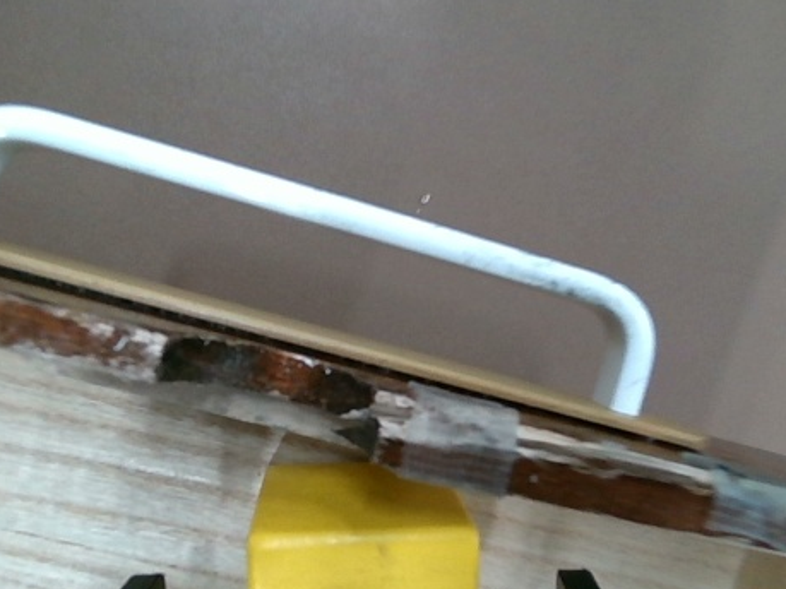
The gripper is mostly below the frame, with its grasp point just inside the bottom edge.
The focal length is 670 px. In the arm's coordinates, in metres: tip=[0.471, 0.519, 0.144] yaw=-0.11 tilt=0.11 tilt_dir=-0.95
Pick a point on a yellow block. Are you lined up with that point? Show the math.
Yellow block: pixel (362, 553)
Where the gripper would land: (363, 582)
Error right in the image ≈ 0.000 m
Error up in the image ≈ 0.027 m
Image right, in the arm's axes = (cos(yaw), sin(yaw)) = (cos(-0.11), sin(-0.11)) = (0.994, -0.110)
Image up, in the arm's axes = (-sin(yaw), cos(yaw)) = (0.110, 0.994)
Move = error right × image right + error up × image up = 0.000 × (0.994, -0.110) + 0.027 × (0.110, 0.994) = (0.003, 0.027) m
New position = tip + move = (0.471, 0.519) + (0.003, 0.027) = (0.474, 0.546) m
Length of the move = √(0.003² + 0.027²) = 0.027 m
Lined up (within 0.02 m)? 0.027 ≥ 0.02, so no
